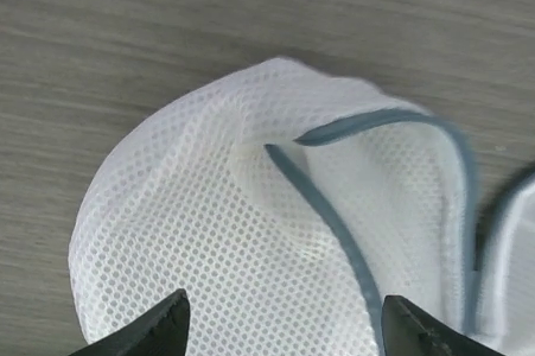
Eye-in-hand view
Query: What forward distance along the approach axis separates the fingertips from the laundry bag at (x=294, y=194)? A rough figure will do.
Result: 6 centimetres
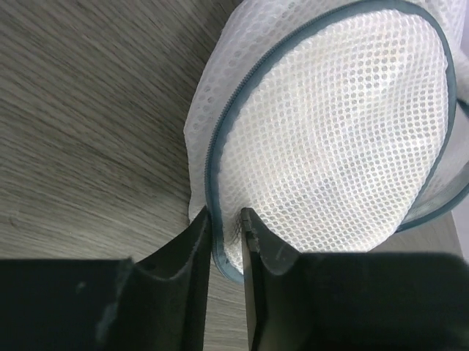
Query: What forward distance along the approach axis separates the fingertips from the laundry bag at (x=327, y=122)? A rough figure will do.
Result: 3 centimetres
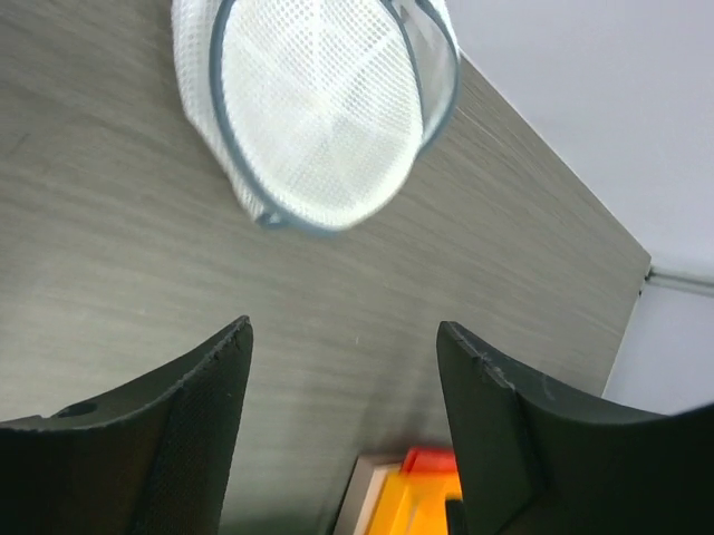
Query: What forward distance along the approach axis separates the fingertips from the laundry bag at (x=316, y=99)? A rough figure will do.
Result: 16 centimetres
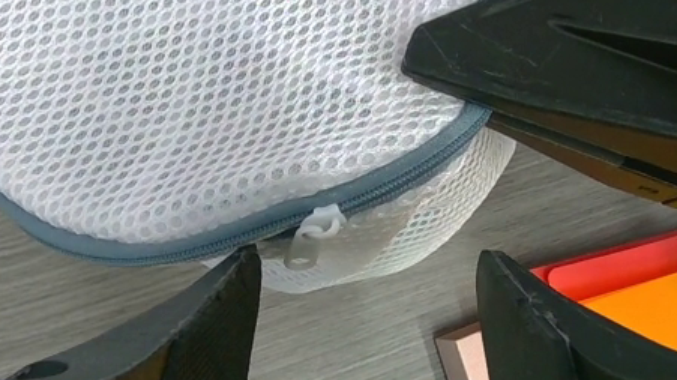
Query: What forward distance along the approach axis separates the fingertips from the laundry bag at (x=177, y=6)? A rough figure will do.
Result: 5 centimetres
